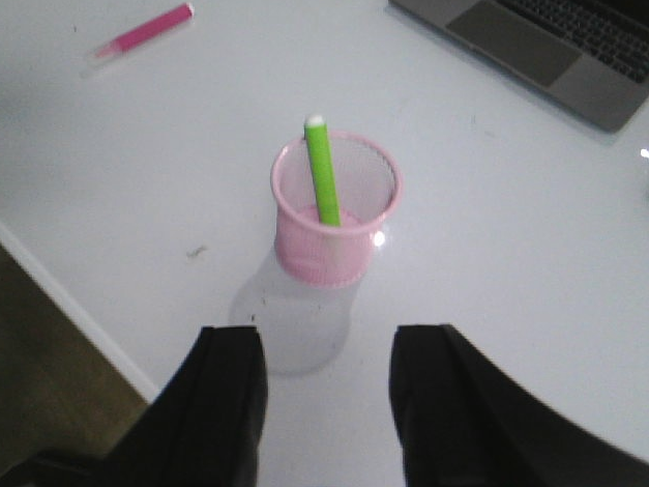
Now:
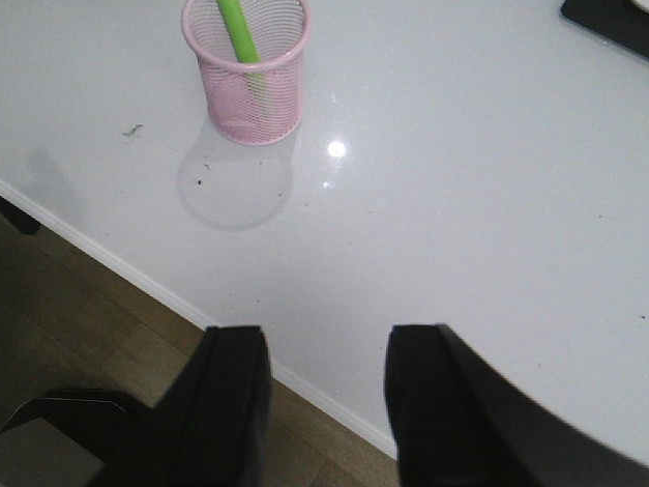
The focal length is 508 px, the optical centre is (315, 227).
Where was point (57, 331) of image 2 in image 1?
[68, 387]
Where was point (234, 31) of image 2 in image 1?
[319, 182]
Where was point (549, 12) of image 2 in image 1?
[639, 195]
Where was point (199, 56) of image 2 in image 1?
[281, 208]
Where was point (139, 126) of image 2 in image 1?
[203, 249]
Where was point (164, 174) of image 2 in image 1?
[218, 303]
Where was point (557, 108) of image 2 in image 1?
[638, 300]
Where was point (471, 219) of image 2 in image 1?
hidden
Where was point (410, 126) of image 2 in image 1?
[479, 293]
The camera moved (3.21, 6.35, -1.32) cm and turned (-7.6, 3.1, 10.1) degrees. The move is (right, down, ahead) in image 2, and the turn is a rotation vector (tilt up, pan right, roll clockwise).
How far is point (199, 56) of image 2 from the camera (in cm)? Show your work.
Same point in image 1: (281, 208)
Lens distortion: small
Without the rotation = (281, 208) rotated by (7.6, -3.1, -10.1) degrees = (244, 149)
Disparity in y = 149 - 56 = 93 px
Pixels from centre = 149 - 227 = -78 px
Depth = (focal length × move down - pixels from centre × move ahead) / disparity = (508 × 6.35 - (-78) × (-1.32)) / 93 = (3225.8 - 102.96) / 93 = 3122.84 / 93 = 33.6 cm
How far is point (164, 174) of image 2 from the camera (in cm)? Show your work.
Same point in image 1: (218, 303)
Lens distortion: small
Without the rotation = (218, 303) rotated by (7.6, -3.1, -10.1) degrees = (200, 254)
Disparity in y = 254 - 174 = 80 px
Pixels from centre = 254 - 227 = 27 px
Depth = (focal length × move down - pixels from centre × move ahead) / disparity = (508 × 6.35 - 27 × (-1.32)) / 80 = (3225.8 - (-35.64)) / 80 = 3261.44 / 80 = 40.8 cm
